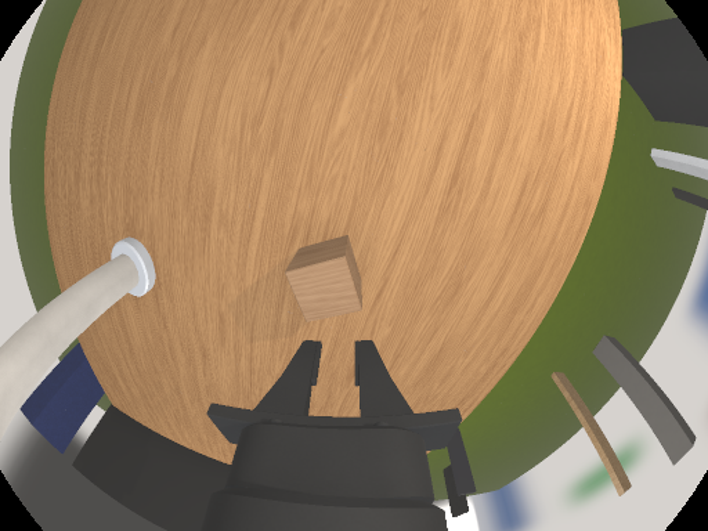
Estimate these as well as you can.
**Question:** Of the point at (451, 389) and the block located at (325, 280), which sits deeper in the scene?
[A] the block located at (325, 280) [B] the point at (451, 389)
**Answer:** B

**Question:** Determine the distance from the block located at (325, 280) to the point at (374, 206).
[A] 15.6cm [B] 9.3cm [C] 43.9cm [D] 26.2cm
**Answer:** B

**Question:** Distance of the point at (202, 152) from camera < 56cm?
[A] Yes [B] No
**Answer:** A

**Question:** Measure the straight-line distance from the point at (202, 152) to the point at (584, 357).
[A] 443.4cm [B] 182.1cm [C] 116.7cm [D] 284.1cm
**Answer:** D

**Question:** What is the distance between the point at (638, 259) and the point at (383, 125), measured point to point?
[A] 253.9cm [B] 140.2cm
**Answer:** A

